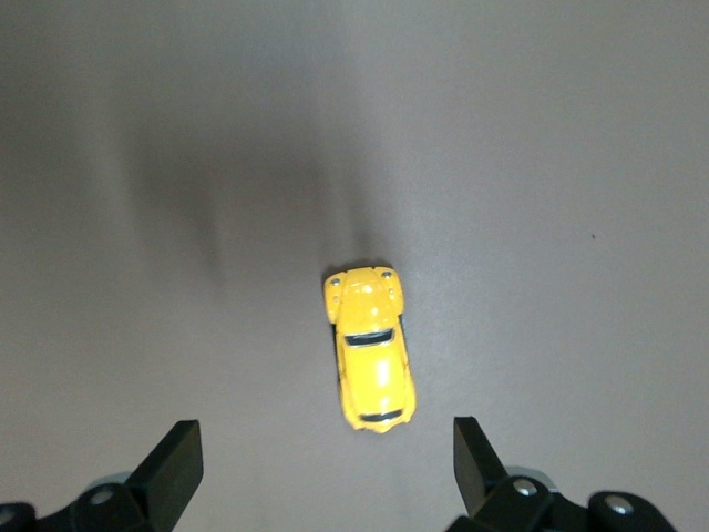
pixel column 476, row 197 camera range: 256 millimeters
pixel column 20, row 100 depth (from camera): 238 millimeters
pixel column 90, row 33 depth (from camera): 235 millimeters
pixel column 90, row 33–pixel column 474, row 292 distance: 265 millimeters
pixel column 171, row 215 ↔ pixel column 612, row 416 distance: 306 millimeters
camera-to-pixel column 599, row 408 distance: 278 millimeters
